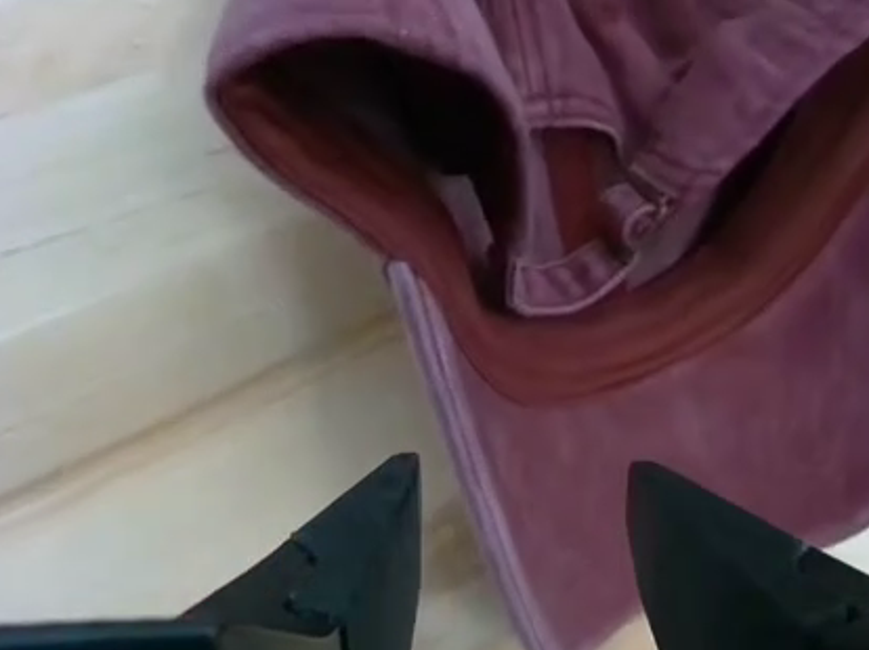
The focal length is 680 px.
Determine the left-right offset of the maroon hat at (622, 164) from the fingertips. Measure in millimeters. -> right 34 millimeters
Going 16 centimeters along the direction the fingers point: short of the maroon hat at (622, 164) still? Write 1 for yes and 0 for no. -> 0
